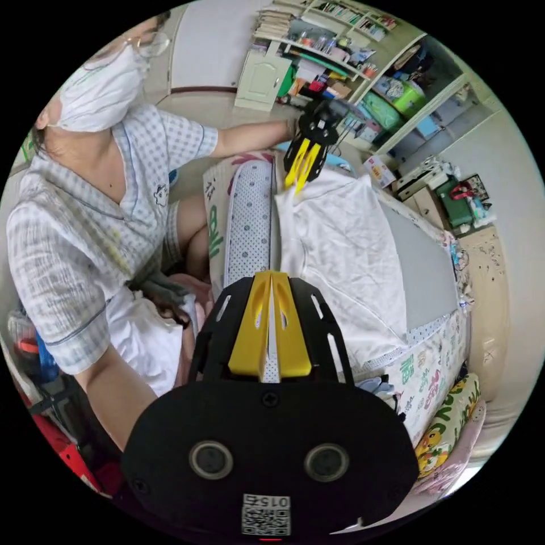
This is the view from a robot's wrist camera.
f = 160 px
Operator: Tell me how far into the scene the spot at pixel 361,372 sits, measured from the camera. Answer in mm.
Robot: 323 millimeters.
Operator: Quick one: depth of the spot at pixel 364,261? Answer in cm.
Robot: 36.4 centimeters.
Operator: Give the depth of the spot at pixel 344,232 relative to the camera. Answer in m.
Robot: 0.360 meters.
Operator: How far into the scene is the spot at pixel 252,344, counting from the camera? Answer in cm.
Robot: 6.9 centimeters.
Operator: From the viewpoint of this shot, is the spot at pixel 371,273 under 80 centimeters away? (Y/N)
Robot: Y.
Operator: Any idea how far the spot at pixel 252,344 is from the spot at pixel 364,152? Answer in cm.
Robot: 267.5 centimeters.
